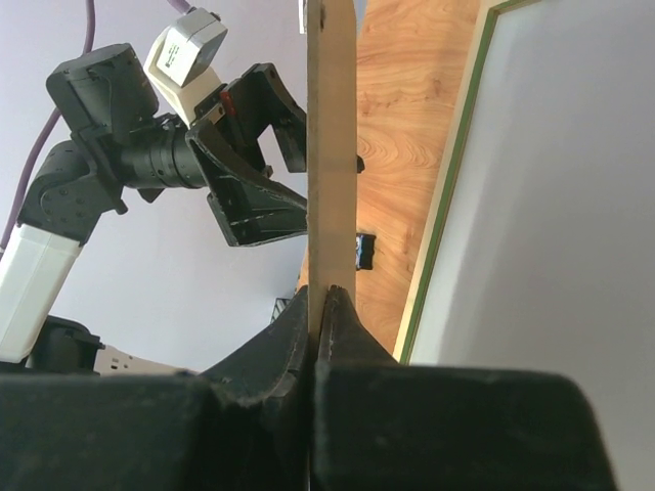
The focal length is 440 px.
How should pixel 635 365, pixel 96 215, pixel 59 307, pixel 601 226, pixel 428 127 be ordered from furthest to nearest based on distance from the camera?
1. pixel 59 307
2. pixel 428 127
3. pixel 96 215
4. pixel 601 226
5. pixel 635 365

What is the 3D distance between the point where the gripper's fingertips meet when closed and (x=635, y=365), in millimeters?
231

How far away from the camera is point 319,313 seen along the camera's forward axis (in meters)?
0.11

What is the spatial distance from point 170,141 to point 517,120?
11.64 inches

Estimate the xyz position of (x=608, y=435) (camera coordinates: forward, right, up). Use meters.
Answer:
(0.274, 0.179, -0.121)

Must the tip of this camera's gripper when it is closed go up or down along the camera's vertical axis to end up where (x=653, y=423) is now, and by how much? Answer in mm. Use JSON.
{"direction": "down", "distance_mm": 87}

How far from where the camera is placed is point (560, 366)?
0.31m

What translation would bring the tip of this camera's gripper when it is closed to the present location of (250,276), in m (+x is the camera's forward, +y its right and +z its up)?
(0.790, -0.161, -0.049)

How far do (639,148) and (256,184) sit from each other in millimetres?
255

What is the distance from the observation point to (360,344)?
9.2 cm

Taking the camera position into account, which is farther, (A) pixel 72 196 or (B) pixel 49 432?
(A) pixel 72 196

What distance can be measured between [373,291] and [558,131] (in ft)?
1.02

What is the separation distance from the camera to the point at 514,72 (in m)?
0.39

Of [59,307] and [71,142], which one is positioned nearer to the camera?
[71,142]

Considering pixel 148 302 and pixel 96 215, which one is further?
pixel 148 302

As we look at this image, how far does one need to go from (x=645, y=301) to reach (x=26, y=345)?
21.04 inches

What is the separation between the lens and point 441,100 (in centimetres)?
49.1

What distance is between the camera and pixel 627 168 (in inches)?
11.15

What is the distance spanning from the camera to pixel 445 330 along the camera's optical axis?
43.2 cm

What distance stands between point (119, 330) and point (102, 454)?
3.162 feet

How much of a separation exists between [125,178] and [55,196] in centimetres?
5.5

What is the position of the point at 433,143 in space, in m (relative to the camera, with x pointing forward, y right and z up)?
(0.495, 0.120, 0.116)

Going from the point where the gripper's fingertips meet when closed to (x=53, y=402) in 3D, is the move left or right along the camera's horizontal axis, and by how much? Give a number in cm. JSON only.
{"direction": "left", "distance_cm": 1.7}

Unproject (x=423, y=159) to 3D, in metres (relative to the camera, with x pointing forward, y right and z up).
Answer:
(0.512, 0.112, 0.101)

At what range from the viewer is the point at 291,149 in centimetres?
40.3

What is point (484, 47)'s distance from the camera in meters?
0.42

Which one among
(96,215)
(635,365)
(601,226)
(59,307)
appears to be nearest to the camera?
(635,365)
